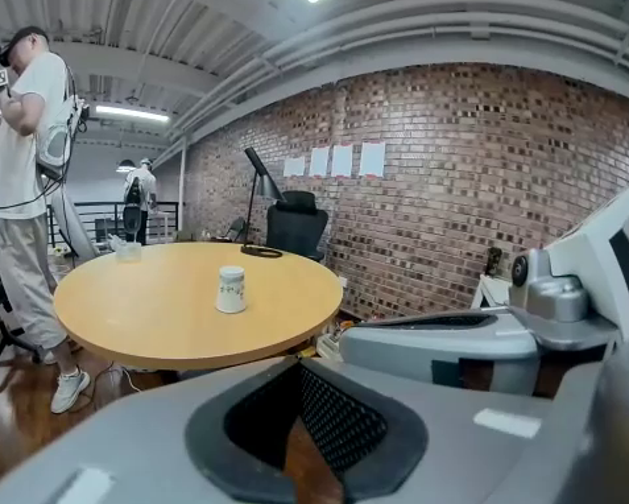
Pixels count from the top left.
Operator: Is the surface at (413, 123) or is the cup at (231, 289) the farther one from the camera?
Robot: The surface at (413, 123).
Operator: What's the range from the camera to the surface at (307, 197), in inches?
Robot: 60.4 inches.
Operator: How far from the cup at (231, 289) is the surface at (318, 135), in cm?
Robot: 204.2 centimeters.
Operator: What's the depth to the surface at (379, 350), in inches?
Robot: 3.7 inches.
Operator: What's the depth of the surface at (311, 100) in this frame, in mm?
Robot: 1953 millimeters.
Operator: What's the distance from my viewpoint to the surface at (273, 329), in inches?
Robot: 15.0 inches.
